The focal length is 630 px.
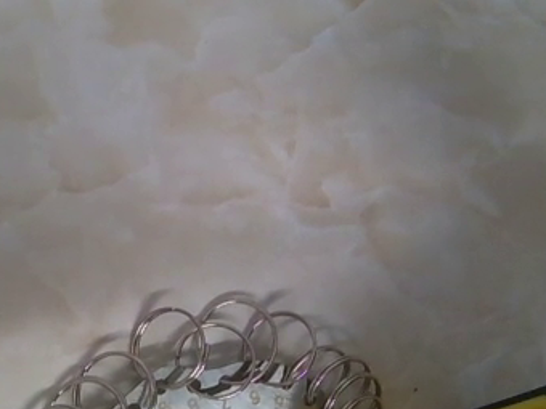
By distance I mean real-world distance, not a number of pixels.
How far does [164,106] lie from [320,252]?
0.068 meters

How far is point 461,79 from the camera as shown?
250 millimetres

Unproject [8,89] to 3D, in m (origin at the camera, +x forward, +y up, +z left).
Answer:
(0.176, 0.034, 0.077)

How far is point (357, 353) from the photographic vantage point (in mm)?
208

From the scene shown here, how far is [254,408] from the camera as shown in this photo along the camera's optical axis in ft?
0.619

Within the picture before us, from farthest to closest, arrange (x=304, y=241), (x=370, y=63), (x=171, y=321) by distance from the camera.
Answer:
(x=370, y=63) > (x=304, y=241) > (x=171, y=321)

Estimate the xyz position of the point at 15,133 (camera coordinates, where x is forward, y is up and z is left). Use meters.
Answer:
(0.174, 0.021, 0.074)

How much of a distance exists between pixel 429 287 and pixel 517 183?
5.8 cm

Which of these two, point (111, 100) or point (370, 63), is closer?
point (111, 100)

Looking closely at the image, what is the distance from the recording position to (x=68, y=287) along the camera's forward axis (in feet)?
0.565

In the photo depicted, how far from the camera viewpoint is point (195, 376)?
18.3 centimetres

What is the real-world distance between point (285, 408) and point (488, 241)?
0.099m

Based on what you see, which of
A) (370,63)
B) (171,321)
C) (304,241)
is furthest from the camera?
(370,63)

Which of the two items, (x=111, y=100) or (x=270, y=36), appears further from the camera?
(x=270, y=36)

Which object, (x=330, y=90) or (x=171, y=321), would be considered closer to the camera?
(x=171, y=321)

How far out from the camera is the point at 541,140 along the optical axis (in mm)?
261

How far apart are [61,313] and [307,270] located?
0.258 feet

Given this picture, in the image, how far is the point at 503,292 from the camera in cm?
23.7

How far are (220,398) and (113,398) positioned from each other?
3.2 centimetres

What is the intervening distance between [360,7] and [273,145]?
0.217ft

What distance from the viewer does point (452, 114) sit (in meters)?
0.244

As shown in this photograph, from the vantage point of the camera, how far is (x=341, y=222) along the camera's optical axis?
21.5 centimetres

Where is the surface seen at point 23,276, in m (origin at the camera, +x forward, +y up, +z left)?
(0.167, -0.020, 0.069)
